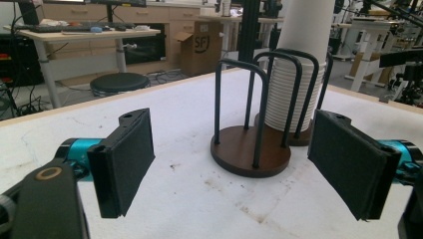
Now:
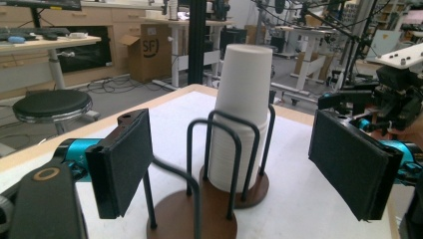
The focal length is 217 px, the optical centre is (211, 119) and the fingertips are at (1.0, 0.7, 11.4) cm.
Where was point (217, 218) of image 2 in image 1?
[272, 144]
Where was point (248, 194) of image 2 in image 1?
[302, 134]
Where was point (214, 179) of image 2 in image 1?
[269, 120]
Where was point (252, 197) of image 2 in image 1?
[305, 138]
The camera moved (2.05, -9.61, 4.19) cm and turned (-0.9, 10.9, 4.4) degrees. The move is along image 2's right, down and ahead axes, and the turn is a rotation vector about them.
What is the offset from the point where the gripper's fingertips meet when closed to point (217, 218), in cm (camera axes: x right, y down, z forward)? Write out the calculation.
In image 1: (272, 144)
Lens distortion: small
With the camera's turn undone = (272, 144) rotated by (0.9, -10.9, -4.4) degrees = (231, 137)
Shift in y = 137 − 218 = -81 px
Pixels from centre = 137 − 119 = 18 px
Depth = (focal length × move down − pixels from centre × move ahead) ÷ shift = (217 × (-9.61) − 18 × 4.19) ÷ (-81) = (-2085.37 − 75.42) ÷ (-81) = -2160.79 ÷ (-81) = 26.7 cm
Right of the camera = (x − centre x) × depth ÷ focal length = (217 − 211) × 26.7 ÷ 217 = 0.7 cm
Down from the camera = (y − centre y) × depth ÷ focal length = (218 − 119) × 26.7 ÷ 217 = 12.2 cm
Offset = (right, down, depth) − fingertips = (0.7, 12.2, 26.7) − (1.0, 0.7, 11.4) = (-0.3, 11.5, 15.3) cm
Between the fingers? no
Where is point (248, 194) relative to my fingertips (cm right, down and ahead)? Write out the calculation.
In image 1: (302, 134)
Lens distortion: small
With the camera's turn undone = (302, 134) rotated by (0.9, -10.9, -4.4) degrees = (257, 125)
Shift in y = 125 − 194 = -69 px
Pixels from centre = 125 − 119 = 6 px
Depth = (focal length × move down − pixels from centre × move ahead) ÷ shift = (217 × (-9.61) − 6 × 4.19) ÷ (-69) = (-2085.37 − 25.14) ÷ (-69) = -2110.51 ÷ (-69) = 30.6 cm
Right of the camera = (x − centre x) × depth ÷ focal length = (248 − 211) × 30.6 ÷ 217 = 5.2 cm
Down from the camera = (y − centre y) × depth ÷ focal length = (194 − 119) × 30.6 ÷ 217 = 10.6 cm
Offset = (right, down, depth) − fingertips = (5.2, 10.6, 30.6) − (1.0, 0.7, 11.4) = (4.2, 9.9, 19.2) cm
Between the fingers? no
